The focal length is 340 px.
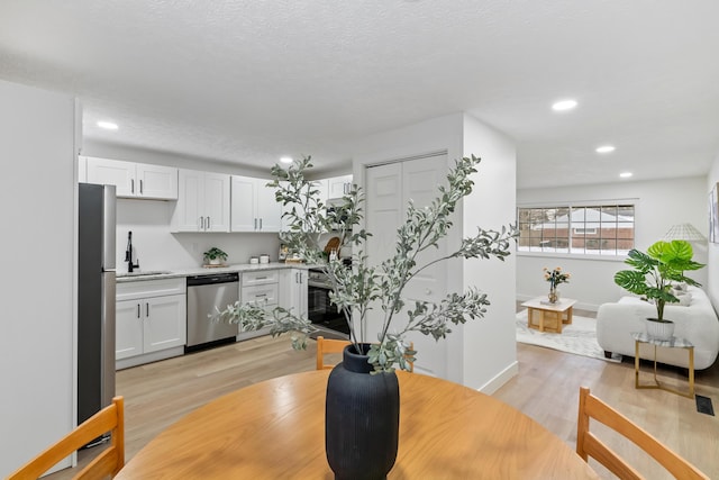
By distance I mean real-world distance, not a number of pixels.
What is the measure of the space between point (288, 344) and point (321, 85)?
10.4 ft

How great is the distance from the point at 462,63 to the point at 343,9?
81cm

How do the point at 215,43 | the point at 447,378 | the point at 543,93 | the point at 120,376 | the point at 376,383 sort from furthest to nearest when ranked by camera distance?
1. the point at 120,376
2. the point at 447,378
3. the point at 543,93
4. the point at 215,43
5. the point at 376,383

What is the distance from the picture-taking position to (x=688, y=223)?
5547 millimetres

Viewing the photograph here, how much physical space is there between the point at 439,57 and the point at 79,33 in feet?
6.11

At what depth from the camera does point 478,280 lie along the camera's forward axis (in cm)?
283

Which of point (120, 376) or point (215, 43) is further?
point (120, 376)

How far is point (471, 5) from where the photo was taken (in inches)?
57.7

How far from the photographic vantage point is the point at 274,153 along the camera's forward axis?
4.20 meters

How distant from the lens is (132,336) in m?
3.53

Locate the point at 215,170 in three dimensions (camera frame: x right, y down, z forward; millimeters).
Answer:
(-2060, -994, 4852)

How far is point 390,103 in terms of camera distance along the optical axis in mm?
2568

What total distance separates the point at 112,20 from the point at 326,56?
1.02 metres

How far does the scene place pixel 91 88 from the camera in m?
2.34

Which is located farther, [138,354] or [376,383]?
[138,354]

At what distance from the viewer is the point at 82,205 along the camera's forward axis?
2229mm

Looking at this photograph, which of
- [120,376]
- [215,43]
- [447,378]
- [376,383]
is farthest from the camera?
[120,376]

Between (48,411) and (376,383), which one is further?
(48,411)

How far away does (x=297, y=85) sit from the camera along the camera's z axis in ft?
7.50

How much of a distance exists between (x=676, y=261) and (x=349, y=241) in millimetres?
3607

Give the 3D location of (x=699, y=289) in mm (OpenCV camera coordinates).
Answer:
(4538, 660, 4539)

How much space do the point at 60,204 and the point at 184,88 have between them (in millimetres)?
1053

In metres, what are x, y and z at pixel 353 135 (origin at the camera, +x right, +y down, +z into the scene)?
(-0.06, -1.04, 3.39)
